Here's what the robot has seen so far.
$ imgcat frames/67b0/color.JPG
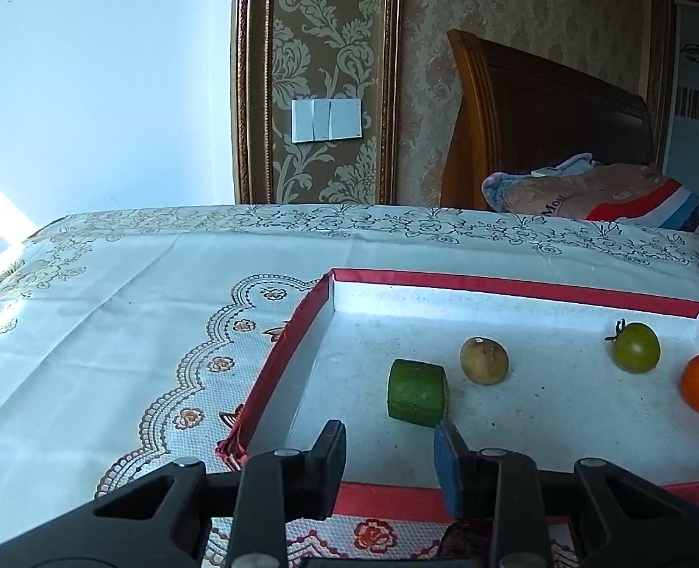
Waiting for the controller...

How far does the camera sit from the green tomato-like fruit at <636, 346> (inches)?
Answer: It's roughly 10.0 inches from the lens.
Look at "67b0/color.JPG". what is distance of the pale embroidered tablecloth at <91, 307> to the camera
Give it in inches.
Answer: Around 14.0 inches.
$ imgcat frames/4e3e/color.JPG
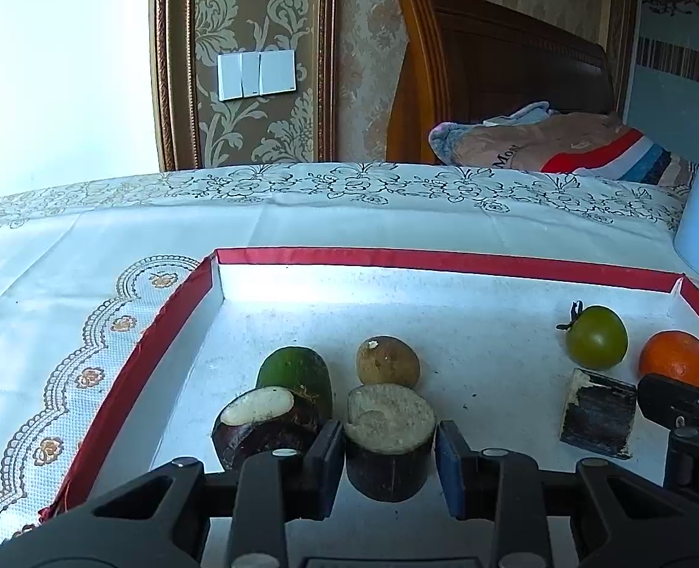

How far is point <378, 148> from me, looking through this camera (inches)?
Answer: Depth: 47.2 inches.
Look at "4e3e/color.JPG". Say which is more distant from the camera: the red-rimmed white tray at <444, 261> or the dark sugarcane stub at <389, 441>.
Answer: The red-rimmed white tray is further.
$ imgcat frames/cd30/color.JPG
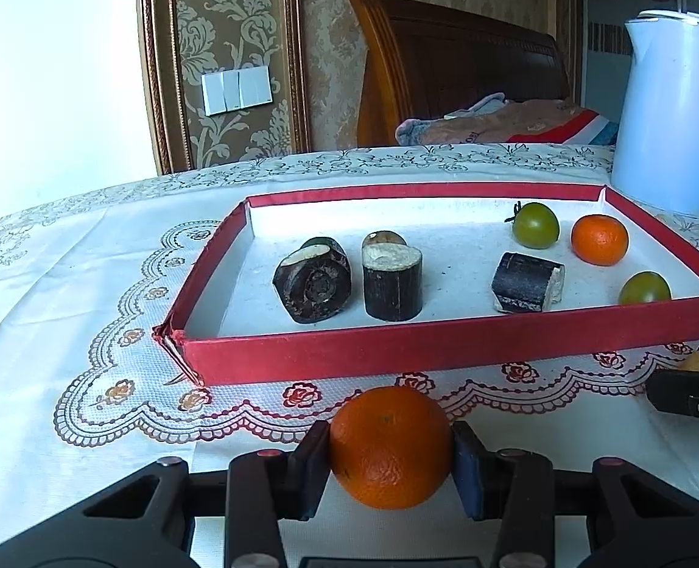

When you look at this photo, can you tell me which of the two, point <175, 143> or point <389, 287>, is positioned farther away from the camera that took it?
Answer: Point <175, 143>.
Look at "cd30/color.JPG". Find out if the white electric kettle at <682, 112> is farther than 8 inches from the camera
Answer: Yes
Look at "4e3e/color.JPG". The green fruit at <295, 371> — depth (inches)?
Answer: Roughly 7.2 inches.
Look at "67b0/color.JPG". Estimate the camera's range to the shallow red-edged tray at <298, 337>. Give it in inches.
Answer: Somewhere near 10.6 inches.
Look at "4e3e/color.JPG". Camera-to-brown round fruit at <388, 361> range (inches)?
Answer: Around 7.8 inches.
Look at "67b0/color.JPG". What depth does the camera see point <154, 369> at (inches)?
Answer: Depth: 10.9 inches.
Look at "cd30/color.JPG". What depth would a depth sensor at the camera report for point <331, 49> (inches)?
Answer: About 44.6 inches from the camera.
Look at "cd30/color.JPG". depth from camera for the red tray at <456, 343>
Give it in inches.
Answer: The camera is 7.9 inches from the red tray at <456, 343>.
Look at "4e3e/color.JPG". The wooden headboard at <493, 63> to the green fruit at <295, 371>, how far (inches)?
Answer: Straight line: 53.2 inches.
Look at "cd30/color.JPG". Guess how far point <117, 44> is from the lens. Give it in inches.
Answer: About 27.3 inches from the camera.
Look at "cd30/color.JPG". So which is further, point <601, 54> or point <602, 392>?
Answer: Point <601, 54> lies farther out.
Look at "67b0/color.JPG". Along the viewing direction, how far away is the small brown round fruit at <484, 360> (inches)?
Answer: Somewhere near 10.0 inches.
